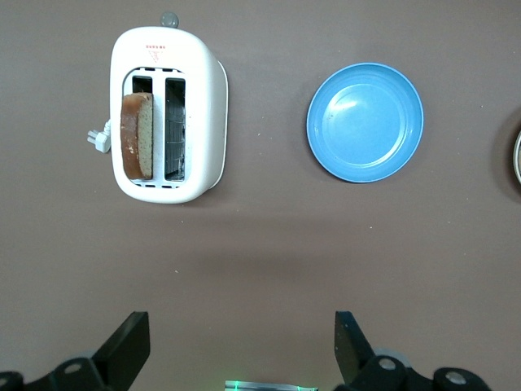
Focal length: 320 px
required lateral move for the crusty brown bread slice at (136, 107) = left
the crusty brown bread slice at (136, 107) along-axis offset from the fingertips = 20.0 cm
